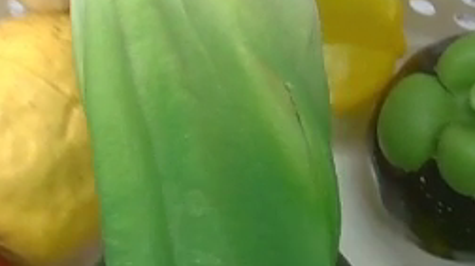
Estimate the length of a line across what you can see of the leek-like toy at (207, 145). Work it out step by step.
Real span ≈ 3.3 cm
Opposite edges: (95, 154), (330, 137)
Span in the image = √((330 − 95)² + (154 − 137)²) = 236 px
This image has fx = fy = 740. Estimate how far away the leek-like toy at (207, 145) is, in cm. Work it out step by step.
Depth = focal length × real span ÷ span in the image = 740 × 3.3 ÷ 236 = 10.3 cm
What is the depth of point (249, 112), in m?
0.10
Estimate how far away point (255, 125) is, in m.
0.10
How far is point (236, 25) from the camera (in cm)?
9.8
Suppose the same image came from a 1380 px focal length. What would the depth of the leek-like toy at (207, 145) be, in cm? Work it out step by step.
Depth = focal length × real span ÷ span in the image = 1380 × 3.3 ÷ 236 = 19.3 cm
